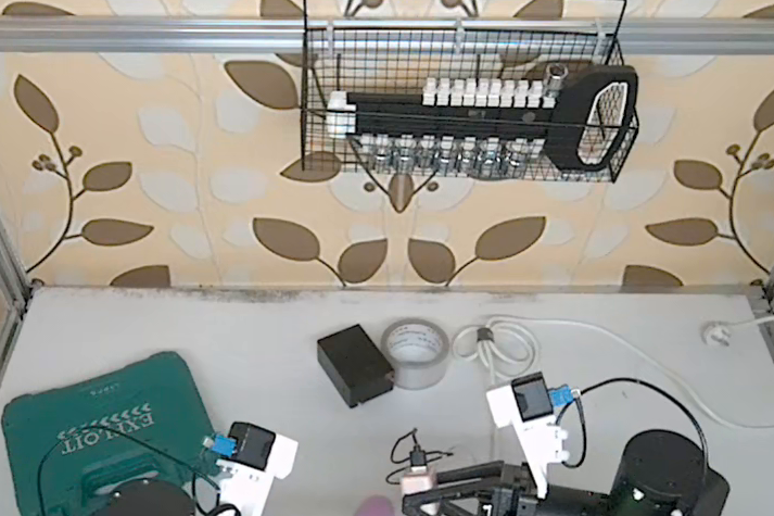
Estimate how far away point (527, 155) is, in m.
0.890
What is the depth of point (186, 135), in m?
1.053
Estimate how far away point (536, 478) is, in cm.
60.8
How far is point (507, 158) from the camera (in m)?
0.896
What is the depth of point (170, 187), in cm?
111.8
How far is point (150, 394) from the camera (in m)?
1.073
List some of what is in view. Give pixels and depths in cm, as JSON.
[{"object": "black white tool set", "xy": [587, 118], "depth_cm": 84.9}]
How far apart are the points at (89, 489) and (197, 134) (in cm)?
47.8
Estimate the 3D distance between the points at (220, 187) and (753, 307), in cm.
81.8
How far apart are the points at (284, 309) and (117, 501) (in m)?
0.741
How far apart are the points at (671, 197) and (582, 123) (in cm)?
34.0
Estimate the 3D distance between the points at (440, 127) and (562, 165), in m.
0.147
